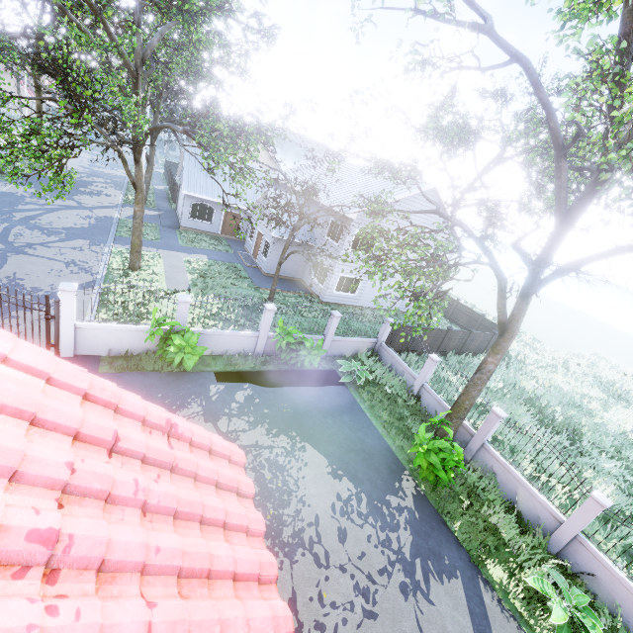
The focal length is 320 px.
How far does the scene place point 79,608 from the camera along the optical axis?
6.84 ft

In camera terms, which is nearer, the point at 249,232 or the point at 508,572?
the point at 508,572

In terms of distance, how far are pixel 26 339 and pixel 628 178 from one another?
1533 centimetres

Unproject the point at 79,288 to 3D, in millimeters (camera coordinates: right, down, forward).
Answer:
(-10724, -1276, 14328)

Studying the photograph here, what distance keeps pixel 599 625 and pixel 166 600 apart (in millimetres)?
10785

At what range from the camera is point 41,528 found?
2.20m

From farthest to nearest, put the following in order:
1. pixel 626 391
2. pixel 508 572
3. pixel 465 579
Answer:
pixel 626 391, pixel 508 572, pixel 465 579

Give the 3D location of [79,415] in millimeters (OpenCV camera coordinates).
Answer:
(-2323, 975, 3104)

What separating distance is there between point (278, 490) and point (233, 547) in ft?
17.8

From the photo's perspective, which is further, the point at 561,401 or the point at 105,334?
the point at 561,401

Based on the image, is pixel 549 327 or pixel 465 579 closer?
pixel 465 579

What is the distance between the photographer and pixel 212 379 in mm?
11773

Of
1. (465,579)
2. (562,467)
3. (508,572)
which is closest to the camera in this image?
(465,579)

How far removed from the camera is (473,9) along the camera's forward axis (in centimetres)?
768

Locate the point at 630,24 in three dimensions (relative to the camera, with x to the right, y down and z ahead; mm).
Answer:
(5852, -5447, 5898)

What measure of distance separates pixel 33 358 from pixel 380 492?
9.51 m

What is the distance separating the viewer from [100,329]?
1059 centimetres

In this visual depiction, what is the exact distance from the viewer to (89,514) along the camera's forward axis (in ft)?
8.59

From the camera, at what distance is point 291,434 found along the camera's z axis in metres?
10.6

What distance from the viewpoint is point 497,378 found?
1978 centimetres

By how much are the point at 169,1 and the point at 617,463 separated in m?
26.1

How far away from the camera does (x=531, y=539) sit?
9508 millimetres

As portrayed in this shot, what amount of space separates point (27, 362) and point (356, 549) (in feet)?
26.9
